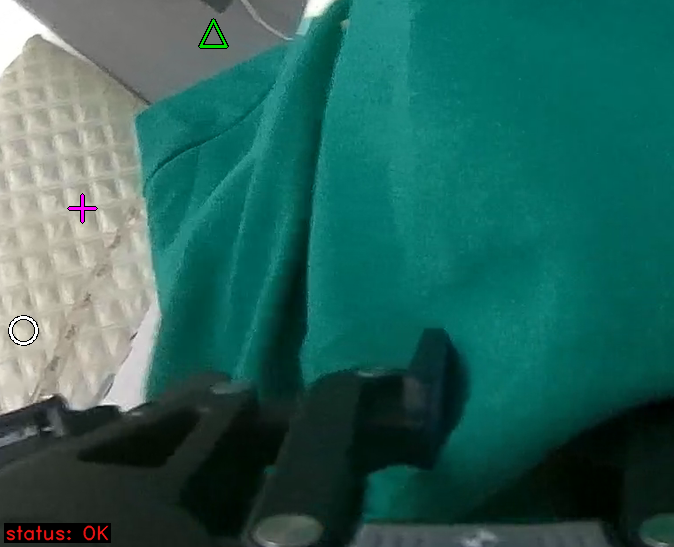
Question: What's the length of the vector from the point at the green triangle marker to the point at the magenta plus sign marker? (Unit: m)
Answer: 0.51 meters

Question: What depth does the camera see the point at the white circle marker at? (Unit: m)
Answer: 0.93 meters

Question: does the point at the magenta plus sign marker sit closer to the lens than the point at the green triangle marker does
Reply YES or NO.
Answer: YES

